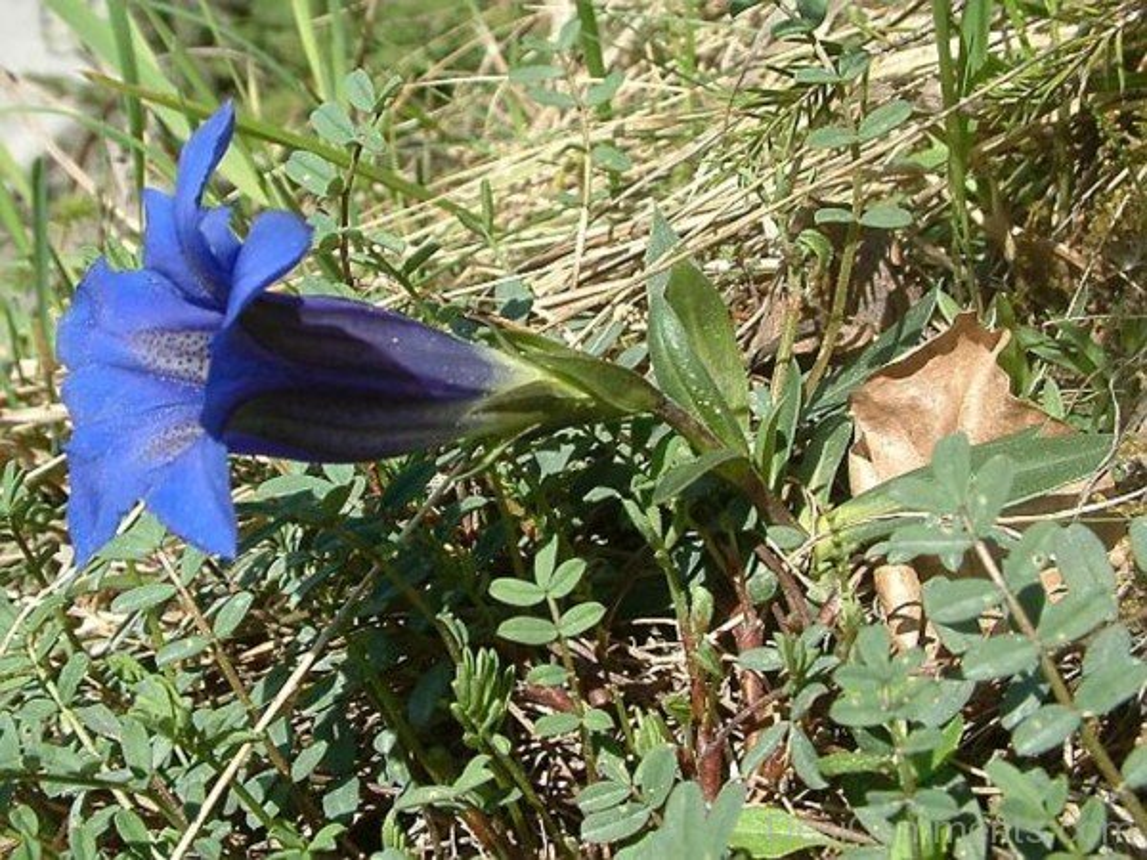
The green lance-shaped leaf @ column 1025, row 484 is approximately 0.7 centimetres in width.
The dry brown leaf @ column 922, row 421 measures 2.4 centimetres across.
